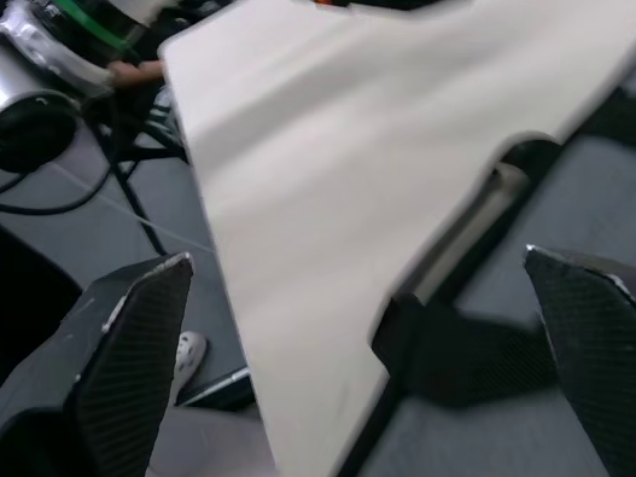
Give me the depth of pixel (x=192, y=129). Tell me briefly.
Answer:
41.5 cm or so.
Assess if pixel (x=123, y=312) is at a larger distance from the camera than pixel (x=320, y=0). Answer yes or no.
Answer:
no
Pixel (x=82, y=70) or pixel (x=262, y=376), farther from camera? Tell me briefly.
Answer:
Farther: pixel (x=82, y=70)
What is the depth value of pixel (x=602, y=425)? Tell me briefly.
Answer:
Roughly 7.8 cm from the viewpoint.
